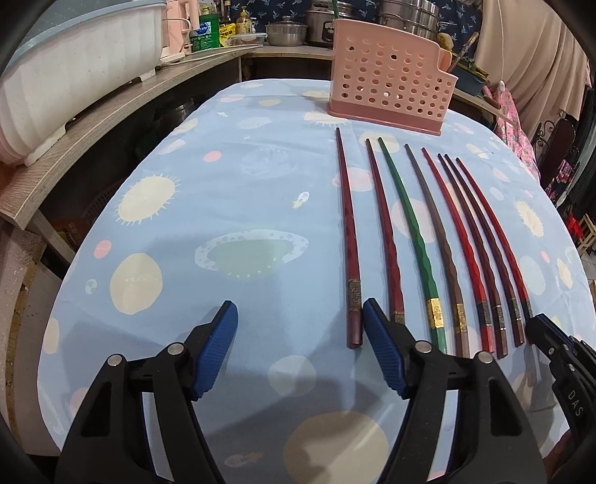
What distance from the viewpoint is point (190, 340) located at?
0.078 m

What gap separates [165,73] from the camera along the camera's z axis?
0.998 feet

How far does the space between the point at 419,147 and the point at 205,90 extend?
2.148 feet

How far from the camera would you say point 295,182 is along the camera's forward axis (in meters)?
0.189

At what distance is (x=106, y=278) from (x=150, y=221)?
6.0cm

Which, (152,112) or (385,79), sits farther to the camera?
(152,112)

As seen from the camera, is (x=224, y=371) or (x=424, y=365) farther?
(x=224, y=371)

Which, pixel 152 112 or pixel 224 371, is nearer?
pixel 224 371

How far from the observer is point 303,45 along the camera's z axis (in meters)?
0.756

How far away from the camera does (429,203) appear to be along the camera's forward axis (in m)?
0.180

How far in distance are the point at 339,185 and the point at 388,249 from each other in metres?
0.071

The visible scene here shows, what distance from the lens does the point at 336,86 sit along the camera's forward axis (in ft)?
0.831

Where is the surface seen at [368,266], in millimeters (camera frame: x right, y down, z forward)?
(45, 16, 142)

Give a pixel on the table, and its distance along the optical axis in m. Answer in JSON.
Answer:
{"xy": [156, 267], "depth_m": 0.135}

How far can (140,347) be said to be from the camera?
102 mm

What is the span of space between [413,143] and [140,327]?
333 millimetres

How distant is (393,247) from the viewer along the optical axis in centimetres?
14.9

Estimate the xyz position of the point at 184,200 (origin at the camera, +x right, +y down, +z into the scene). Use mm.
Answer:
(-96, -35, 174)
